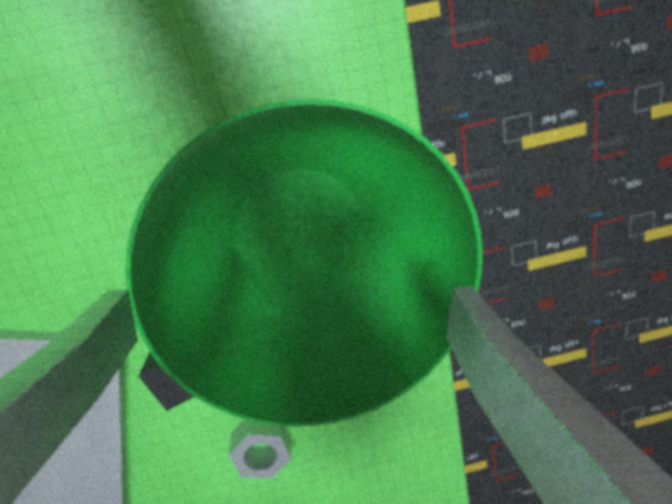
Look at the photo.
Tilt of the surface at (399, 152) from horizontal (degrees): 66
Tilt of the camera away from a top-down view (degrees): 24
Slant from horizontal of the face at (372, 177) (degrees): 44
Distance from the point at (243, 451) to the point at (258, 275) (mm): 128
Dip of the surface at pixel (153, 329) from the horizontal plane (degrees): 86
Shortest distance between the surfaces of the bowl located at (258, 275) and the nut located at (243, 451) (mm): 69
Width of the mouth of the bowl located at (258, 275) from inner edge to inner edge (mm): 163
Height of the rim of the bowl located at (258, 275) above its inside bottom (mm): 72
